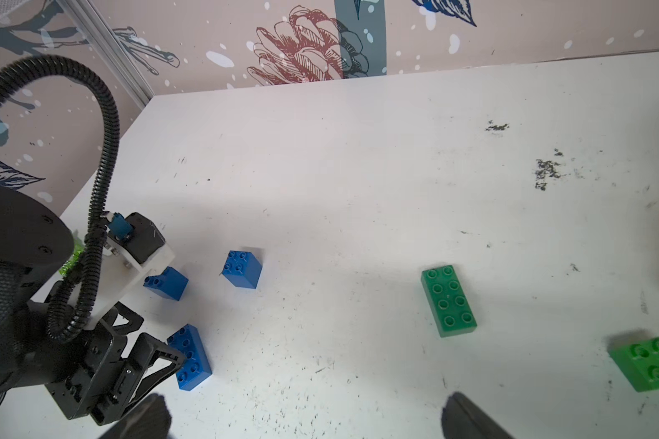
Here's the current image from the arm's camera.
Query: Which side of the green oblong studded brick located at (453,315) needs a block so the small blue brick located at (186,341) can't slide sideways into it, right or left, from the camera's view?
(A) right (B) left
Result: B
Query: Viewing this photo upside down, on which side of the small blue brick located at (186,341) does the green oblong studded brick located at (453,315) appear: right or left?
(A) right (B) left
Result: B
